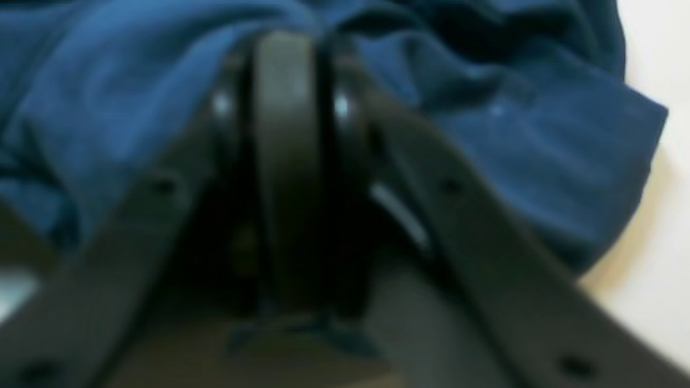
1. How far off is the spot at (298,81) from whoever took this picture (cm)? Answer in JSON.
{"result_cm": 9.7}
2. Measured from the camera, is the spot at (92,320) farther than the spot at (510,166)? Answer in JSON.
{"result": false}
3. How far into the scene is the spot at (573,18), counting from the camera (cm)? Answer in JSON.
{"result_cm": 25.6}
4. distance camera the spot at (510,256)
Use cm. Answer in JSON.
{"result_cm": 7.4}
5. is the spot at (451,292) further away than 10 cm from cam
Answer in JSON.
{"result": false}
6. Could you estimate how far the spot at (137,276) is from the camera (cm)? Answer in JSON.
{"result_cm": 6.9}
